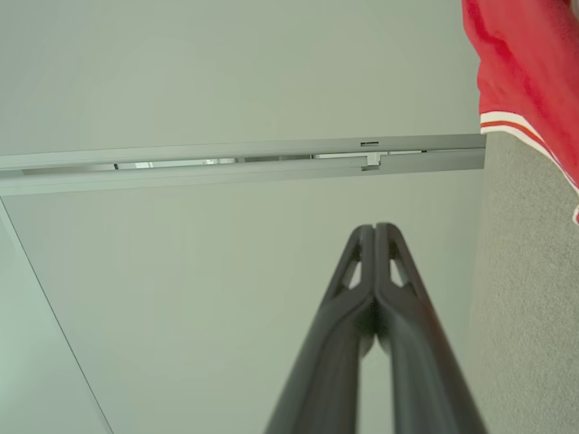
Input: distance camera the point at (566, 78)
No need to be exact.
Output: Maybe 5 inches.
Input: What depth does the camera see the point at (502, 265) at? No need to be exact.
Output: Close to 11 inches.
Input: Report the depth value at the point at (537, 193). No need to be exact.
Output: Its depth is about 9 inches.
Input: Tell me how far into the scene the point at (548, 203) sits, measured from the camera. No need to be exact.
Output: Around 8 inches.
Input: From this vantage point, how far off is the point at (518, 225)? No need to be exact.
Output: Somewhere near 10 inches.
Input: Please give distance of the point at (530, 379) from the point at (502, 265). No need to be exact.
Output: 3 inches or so.
